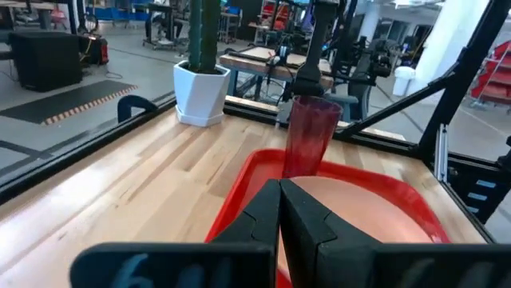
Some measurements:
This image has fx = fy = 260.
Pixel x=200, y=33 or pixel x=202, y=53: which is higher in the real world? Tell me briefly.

Of pixel x=200, y=33 and pixel x=202, y=53, pixel x=200, y=33 is higher.

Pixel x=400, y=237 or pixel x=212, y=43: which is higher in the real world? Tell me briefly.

The one that's higher is pixel x=212, y=43.

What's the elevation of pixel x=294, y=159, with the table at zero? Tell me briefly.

Pixel x=294, y=159 is 5.2 cm above the table.

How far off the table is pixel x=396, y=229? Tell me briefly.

Measured up from the table, pixel x=396, y=229 is at 1.7 cm.

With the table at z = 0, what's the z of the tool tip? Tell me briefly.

The tool tip's height over the table is 21.5 cm.

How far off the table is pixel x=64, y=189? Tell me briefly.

Measured up from the table, pixel x=64, y=189 is at 0.0 cm.

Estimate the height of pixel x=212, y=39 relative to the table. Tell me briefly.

Measured up from the table, pixel x=212, y=39 is at 21.6 cm.

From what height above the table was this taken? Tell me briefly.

The lens's height over the table is 27.9 cm.

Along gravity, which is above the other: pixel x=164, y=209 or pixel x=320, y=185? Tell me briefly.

The one that's higher is pixel x=320, y=185.

